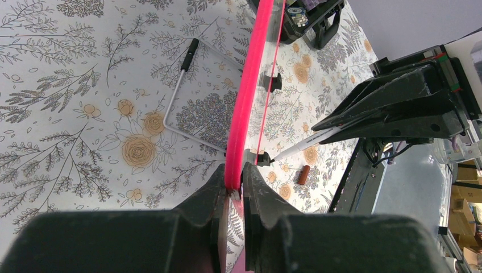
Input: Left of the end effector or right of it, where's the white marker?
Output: right
